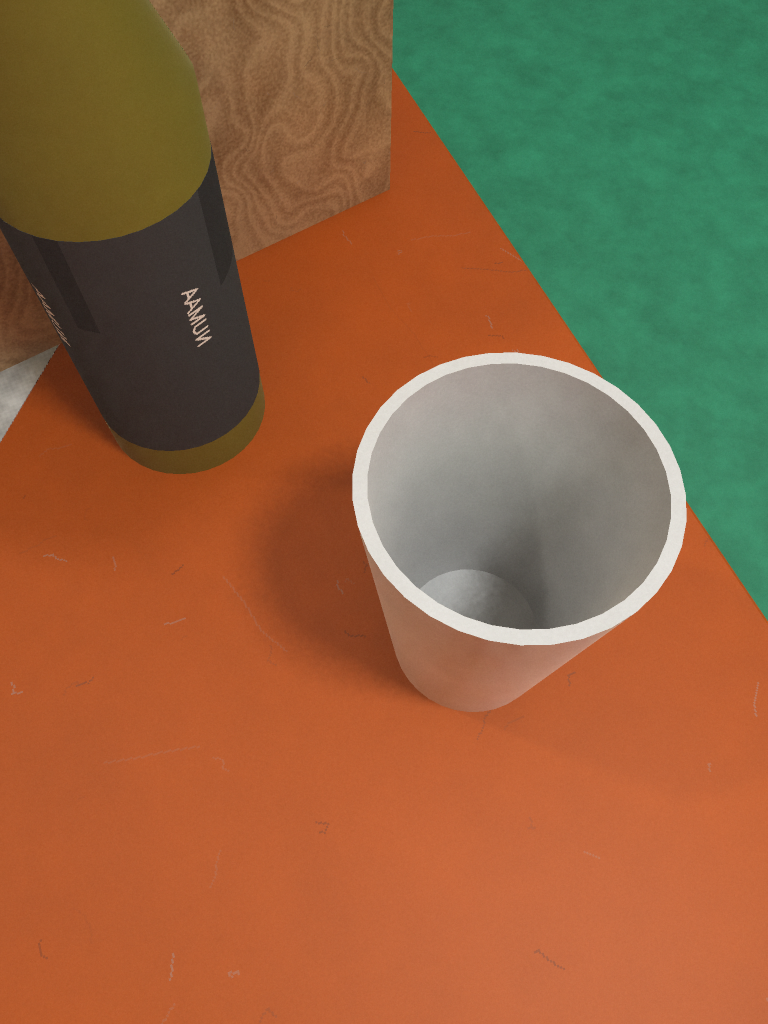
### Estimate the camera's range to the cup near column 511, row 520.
8.7 inches

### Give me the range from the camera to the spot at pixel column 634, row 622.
9.6 inches

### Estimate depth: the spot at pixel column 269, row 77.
10.1 inches

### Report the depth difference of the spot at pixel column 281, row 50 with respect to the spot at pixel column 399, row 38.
-59.4 inches

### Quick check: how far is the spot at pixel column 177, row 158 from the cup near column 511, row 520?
4.8 inches

